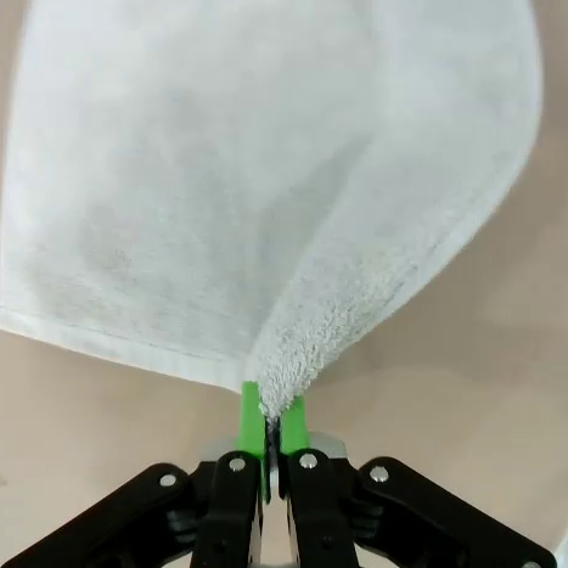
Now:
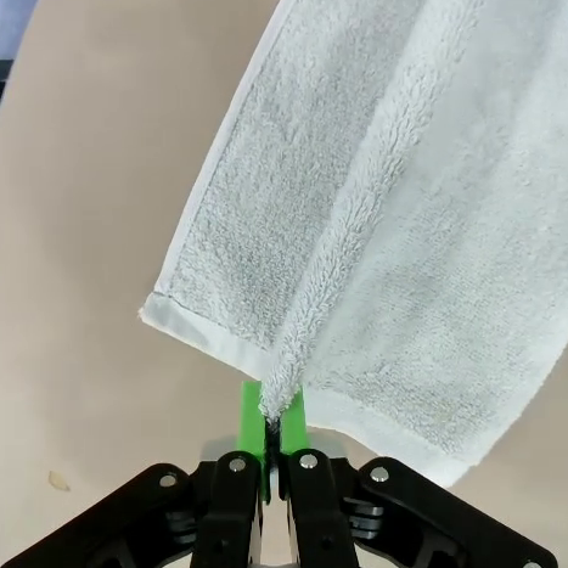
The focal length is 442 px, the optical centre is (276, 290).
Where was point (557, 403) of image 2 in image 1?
[274, 304]
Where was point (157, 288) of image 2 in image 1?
out of view
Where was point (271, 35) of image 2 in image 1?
[13, 130]
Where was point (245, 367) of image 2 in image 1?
[55, 339]
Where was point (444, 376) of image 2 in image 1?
[168, 306]
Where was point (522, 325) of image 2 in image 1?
[206, 249]
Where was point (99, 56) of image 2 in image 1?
out of view
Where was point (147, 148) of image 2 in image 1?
out of view
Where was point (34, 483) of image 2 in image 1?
out of view
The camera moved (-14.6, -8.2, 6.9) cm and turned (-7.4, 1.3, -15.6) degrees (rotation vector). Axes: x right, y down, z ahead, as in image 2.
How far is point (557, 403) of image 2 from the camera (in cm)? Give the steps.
Same point in image 1: (274, 304)
Lens distortion: too large to triangulate
Estimated depth ≈ 18.6 cm
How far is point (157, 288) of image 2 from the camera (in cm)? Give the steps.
Same point in image 1: out of view, so can't triangulate
Estimated depth ≈ 20.7 cm
